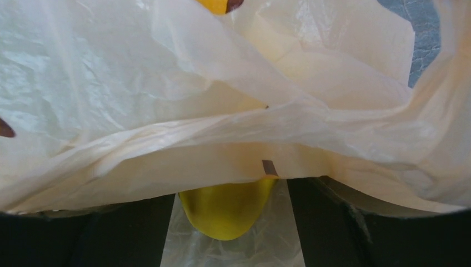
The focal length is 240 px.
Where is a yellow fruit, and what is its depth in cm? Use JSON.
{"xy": [228, 214], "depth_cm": 11.8}
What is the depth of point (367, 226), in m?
0.06
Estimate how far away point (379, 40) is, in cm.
18.2
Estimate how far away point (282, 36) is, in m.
0.17
